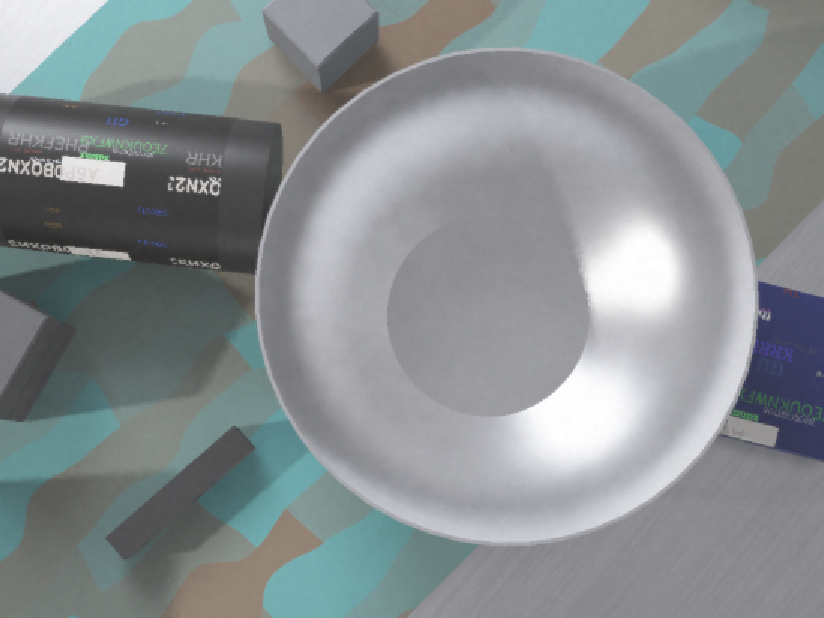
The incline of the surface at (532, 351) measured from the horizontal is 0 deg.
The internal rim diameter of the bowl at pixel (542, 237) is 16.1 centimetres.
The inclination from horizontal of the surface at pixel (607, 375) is 31 deg.
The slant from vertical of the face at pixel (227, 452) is 90 deg.
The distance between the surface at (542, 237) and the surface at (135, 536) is 18.7 centimetres.
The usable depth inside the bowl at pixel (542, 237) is 6.1 centimetres.
